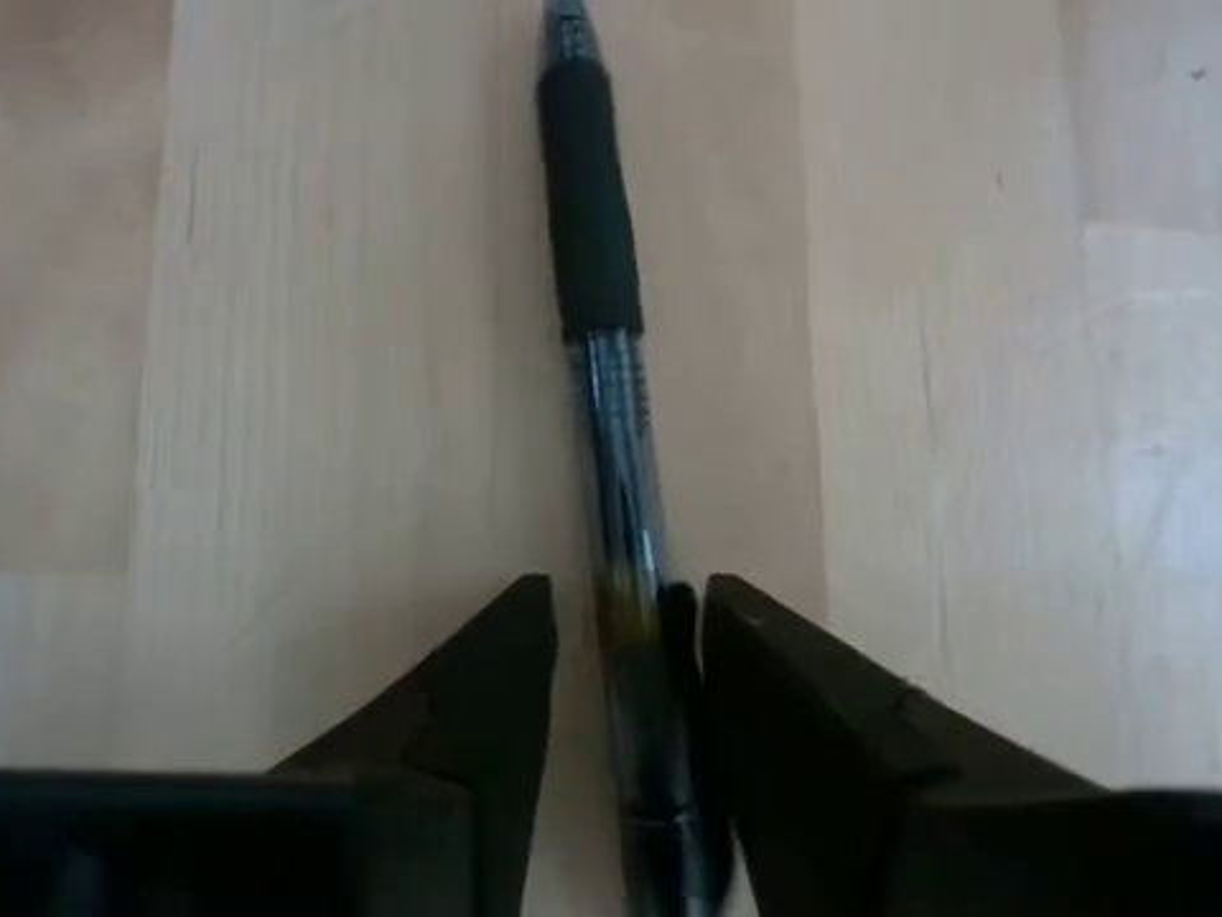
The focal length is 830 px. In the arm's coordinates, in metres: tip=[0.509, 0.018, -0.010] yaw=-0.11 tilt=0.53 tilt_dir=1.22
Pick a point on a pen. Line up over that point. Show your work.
Pen: at (668, 839)
Where the gripper would land: (623, 610)
Error right in the picture ≈ 0.000 m
Error up in the picture ≈ -0.024 m
Picture right, in the arm's axes = (cos(yaw), sin(yaw)) = (cos(-0.11), sin(-0.11)) = (0.994, -0.110)
Picture up, in the arm's axes = (-sin(yaw), cos(yaw)) = (0.110, 0.994)
Move = error right × picture right + error up × picture up = 0.000 × (0.994, -0.110) + (-0.024) × (0.110, 0.994) = (-0.003, -0.024) m
Target = tip + move = (0.509, 0.018) + (-0.003, -0.024) = (0.506, -0.006) m
Length of the move = √((-0.003)² + (-0.024)²) = 0.024 m
Lined up to begin with (within 0.02 m)? 0.024 ≥ 0.02, so no
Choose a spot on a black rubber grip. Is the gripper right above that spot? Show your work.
Black rubber grip: at (594, 238)
Where the gripper would land: (623, 610)
Error right in the picture ≈ -0.008 m
Error up in the picture ≈ 0.041 m
Picture right, in the arm's axes = (cos(yaw), sin(yaw)) = (cos(-0.11), sin(-0.11)) = (0.994, -0.110)
Picture up, in the arm's axes = (-sin(yaw), cos(yaw)) = (0.110, 0.994)
Move = error right × picture right + error up × picture up = -0.008 × (0.994, -0.110) + 0.041 × (0.110, 0.994) = (-0.003, 0.042) m
Target = tip + move = (0.509, 0.018) + (-0.003, 0.042) = (0.506, 0.060) m
Length of the move = √((-0.003)² + 0.042²) = 0.042 m
Lined up (within 0.02 m)? 0.042 ≥ 0.02, so no
